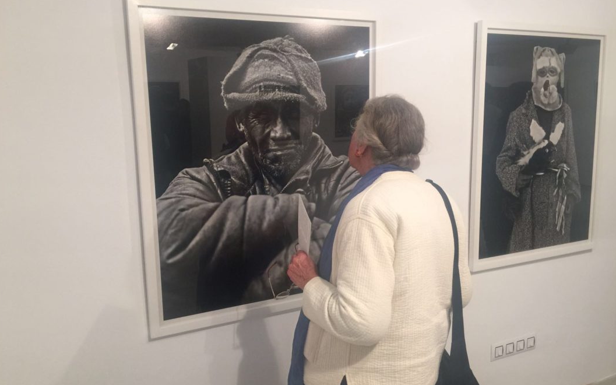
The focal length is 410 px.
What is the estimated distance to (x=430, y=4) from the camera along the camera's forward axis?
4.94 ft

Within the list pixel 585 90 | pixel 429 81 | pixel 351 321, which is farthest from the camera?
pixel 585 90

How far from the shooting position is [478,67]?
160 centimetres

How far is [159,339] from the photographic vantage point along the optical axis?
1284 millimetres

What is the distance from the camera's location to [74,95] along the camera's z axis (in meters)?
1.09

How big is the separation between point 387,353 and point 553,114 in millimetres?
1356

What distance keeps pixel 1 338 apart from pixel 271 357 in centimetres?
80

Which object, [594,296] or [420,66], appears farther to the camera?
[594,296]

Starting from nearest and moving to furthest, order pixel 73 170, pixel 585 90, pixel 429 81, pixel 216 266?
1. pixel 73 170
2. pixel 216 266
3. pixel 429 81
4. pixel 585 90

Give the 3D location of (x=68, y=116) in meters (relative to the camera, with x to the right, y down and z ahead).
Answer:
(-0.63, -0.20, 1.08)

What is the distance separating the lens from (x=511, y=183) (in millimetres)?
1746

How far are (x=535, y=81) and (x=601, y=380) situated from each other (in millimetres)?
1671

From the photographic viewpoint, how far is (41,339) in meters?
1.14

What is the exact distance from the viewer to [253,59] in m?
1.25

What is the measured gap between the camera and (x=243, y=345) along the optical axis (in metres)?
1.40

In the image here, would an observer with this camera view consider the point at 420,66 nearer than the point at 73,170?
No

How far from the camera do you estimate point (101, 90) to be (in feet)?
3.64

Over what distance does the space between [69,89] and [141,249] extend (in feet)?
1.56

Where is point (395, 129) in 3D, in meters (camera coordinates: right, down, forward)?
(0.22, -0.16, 1.02)

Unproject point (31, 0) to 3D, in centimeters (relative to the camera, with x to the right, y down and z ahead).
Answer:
(-68, -47, 102)

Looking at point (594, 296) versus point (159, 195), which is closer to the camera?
point (159, 195)

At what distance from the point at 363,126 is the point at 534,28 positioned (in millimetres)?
1089

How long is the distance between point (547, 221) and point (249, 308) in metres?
1.39
